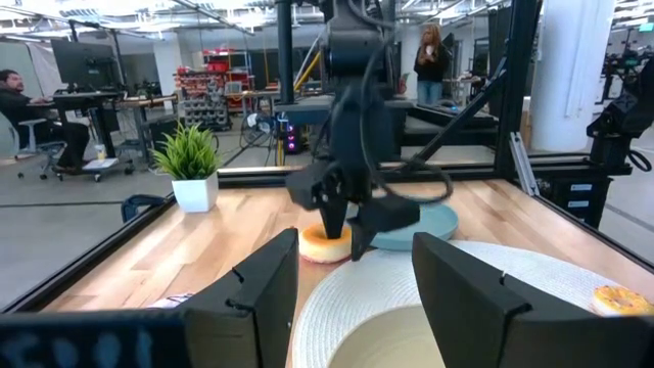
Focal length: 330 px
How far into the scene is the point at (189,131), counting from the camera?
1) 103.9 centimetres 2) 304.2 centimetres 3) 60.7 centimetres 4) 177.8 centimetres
3) 60.7 centimetres
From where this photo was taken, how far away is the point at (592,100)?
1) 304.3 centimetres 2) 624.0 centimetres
1) 304.3 centimetres
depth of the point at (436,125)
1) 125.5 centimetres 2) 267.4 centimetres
1) 125.5 centimetres
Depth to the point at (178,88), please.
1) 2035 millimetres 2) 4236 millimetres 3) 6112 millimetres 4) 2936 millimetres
2) 4236 millimetres
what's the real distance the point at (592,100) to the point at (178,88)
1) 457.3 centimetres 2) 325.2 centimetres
1) 457.3 centimetres
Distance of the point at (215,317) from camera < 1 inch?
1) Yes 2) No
2) No
